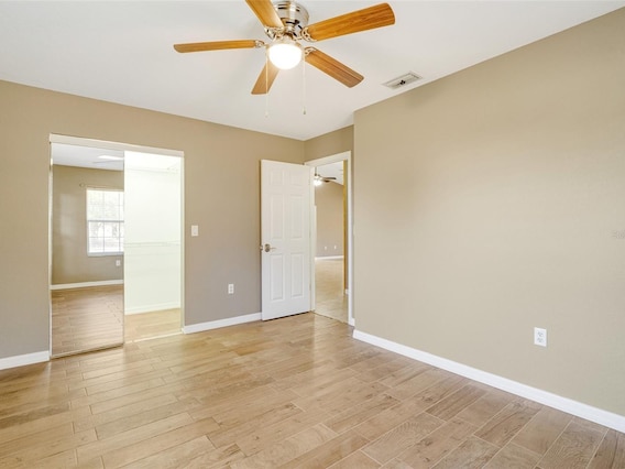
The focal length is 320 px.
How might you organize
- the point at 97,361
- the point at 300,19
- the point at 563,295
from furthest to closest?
the point at 97,361 → the point at 563,295 → the point at 300,19

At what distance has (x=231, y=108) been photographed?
3491 millimetres

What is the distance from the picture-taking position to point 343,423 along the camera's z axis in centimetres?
206

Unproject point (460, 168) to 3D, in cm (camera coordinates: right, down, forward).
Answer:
(125, -56, 278)

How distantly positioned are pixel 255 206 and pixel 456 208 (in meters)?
2.53

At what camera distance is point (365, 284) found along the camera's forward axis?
358 centimetres

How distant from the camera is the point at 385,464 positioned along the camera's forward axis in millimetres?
1707

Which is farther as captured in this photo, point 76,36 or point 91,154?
point 91,154

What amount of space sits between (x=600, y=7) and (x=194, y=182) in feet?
12.2

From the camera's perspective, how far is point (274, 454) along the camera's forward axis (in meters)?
1.75

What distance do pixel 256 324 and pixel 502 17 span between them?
12.5 feet

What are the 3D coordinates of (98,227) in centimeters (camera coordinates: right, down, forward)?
(-253, -9, 366)

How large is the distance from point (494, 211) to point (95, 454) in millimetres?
3090

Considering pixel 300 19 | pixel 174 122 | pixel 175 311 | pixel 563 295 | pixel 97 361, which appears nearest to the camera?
pixel 300 19

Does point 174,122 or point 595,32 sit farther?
point 174,122

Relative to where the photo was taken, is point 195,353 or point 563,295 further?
point 195,353

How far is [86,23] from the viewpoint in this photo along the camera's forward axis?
6.58 feet

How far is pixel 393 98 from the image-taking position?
3.26m

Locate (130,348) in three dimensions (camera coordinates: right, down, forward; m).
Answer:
(-1.93, 1.20, 3.30)

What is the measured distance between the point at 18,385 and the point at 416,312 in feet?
11.2

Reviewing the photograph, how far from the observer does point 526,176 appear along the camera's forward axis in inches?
94.6

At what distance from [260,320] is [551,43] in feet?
13.0

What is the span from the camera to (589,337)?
2152 millimetres
